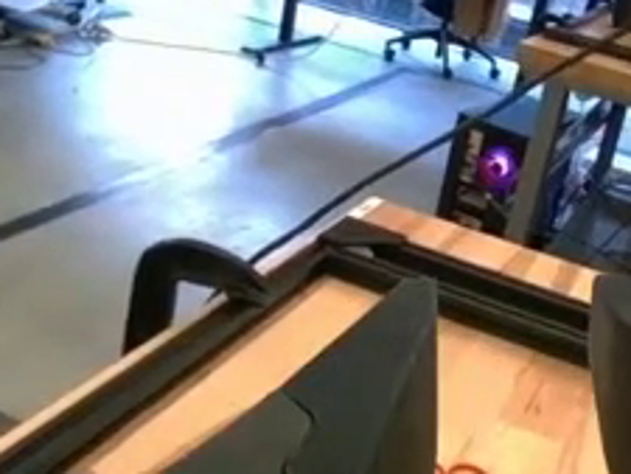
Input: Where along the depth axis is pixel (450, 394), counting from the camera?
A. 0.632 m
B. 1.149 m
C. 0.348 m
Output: A
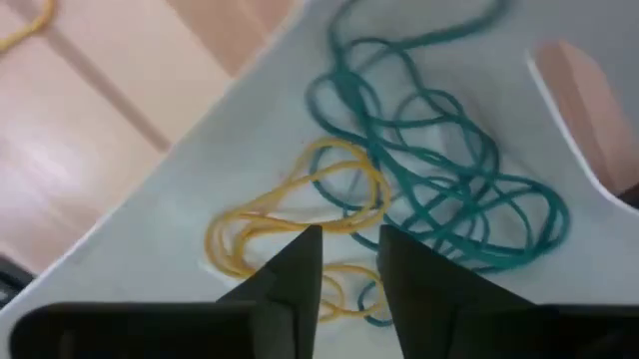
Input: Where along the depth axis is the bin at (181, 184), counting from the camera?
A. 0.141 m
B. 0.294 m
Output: A
